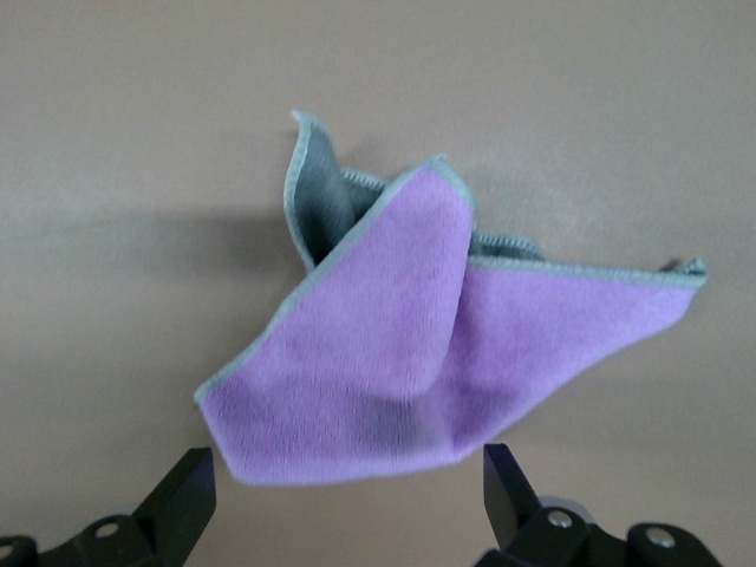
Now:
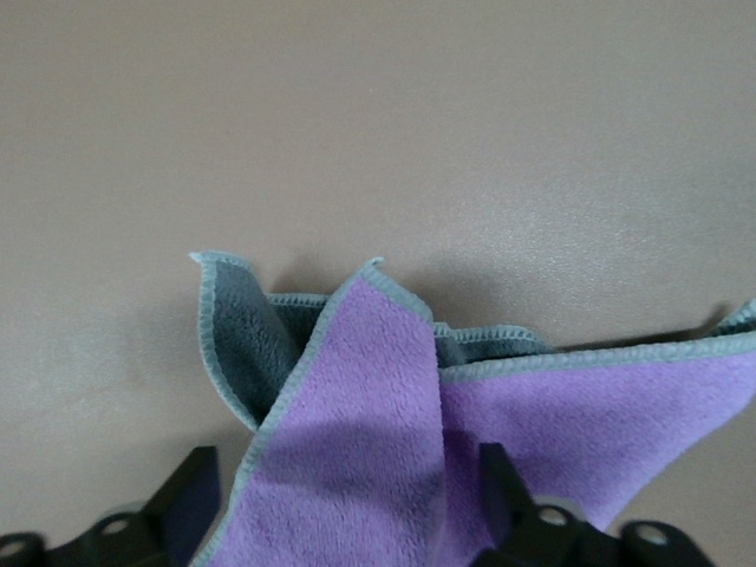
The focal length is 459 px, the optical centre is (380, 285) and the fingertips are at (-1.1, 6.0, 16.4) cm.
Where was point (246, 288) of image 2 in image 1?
[328, 153]
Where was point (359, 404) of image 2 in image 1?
[401, 264]
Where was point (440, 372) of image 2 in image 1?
[467, 255]
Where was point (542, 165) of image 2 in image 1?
[580, 117]
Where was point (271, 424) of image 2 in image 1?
[326, 266]
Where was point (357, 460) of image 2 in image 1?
[388, 306]
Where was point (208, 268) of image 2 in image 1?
[305, 127]
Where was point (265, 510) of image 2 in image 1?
[301, 333]
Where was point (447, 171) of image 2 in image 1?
[504, 101]
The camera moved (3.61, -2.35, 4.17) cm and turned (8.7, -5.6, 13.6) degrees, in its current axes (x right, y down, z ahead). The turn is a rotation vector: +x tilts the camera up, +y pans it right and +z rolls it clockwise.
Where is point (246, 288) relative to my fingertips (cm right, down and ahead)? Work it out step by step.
Match in image 1: (328, 153)
Lens distortion: small
With the camera's turn undone = (328, 153) rotated by (-8.7, 5.6, -13.6) degrees = (353, 236)
Shift in x = 353 - 246 = 107 px
Pixels from centre = 353 - 380 = -27 px
Depth = (focal length × move right - pixels from centre × move ahead) / shift = (459 × 3.61 - (-27) × 4.17) / 107 = (1656.99 - (-112.59)) / 107 = 1769.58 / 107 = 16.5 cm
Right of the camera = (x - centre x) × depth / focal length = (246 - 380) × 16.5 / 459 = -4.8 cm
Down from the camera = (y - centre y) × depth / focal length = (288 - 285) × 16.5 / 459 = 0.1 cm
Offset = (right, down, depth) - fingertips = (-4.8, 0.1, 16.5) - (-1.1, 6.0, 16.4) = (-3.7, -5.9, 0.1) cm
Between the fingers? no
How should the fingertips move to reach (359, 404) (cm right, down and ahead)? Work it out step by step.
Match in image 1: (401, 264)
Lens distortion: small
With the camera's turn undone = (401, 264) rotated by (-8.7, 5.6, -13.6) degrees = (449, 324)
Shift in x = 449 - 359 = 90 px
Pixels from centre = 449 - 380 = 69 px
Depth = (focal length × move right - pixels from centre × move ahead) / shift = (459 × 3.61 - 69 × 4.17) / 90 = (1656.99 - 287.73) / 90 = 1369.26 / 90 = 15.2 cm
Right of the camera = (x - centre x) × depth / focal length = (359 - 380) × 15.2 / 459 = -0.7 cm
Down from the camera = (y - centre y) × depth / focal length = (404 - 285) × 15.2 / 459 = 3.9 cm
Offset = (right, down, depth) - fingertips = (-0.7, 3.9, 15.2) - (-1.1, 6.0, 16.4) = (0.4, -2.1, -1.2) cm
Between the fingers? no
